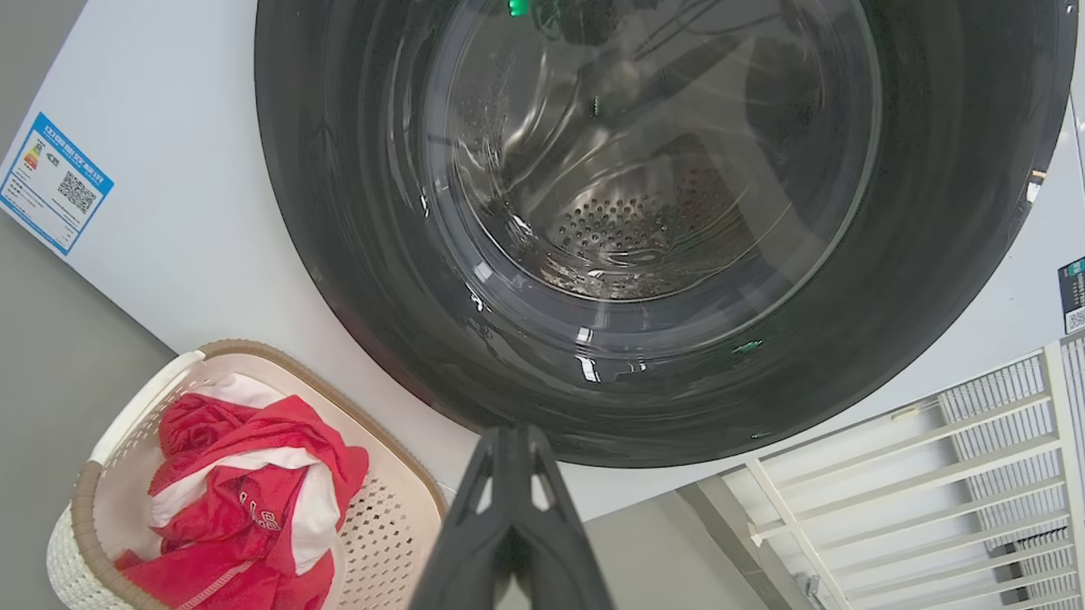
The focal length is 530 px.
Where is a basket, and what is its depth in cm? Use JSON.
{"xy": [396, 511], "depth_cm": 54.1}
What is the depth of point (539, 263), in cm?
43.7
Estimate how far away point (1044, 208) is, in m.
0.333
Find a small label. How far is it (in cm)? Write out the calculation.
Position in the image: (54, 188)
Endpoints: (17, 156), (92, 215)
Size in pixels = √((92 - 17)² + (215 - 156)²) = 95 px
Real size ≈ 7.5 cm
Distance = focal length × real size / size in pixels = 530 × 7.5 / 95 = 41.8 cm
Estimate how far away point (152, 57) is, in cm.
36.1
